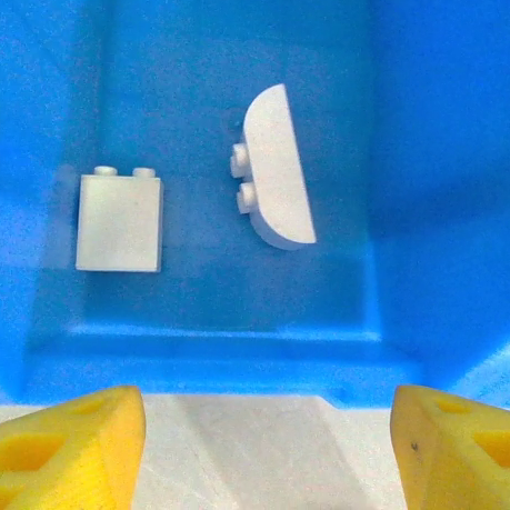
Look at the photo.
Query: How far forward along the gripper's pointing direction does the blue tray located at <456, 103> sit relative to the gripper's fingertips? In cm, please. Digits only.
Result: 7.3
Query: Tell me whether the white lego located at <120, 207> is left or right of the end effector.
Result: left
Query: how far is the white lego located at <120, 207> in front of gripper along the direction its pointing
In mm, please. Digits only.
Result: 94
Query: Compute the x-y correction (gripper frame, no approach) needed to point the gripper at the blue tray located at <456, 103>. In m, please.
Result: 0.060 right; 0.053 up
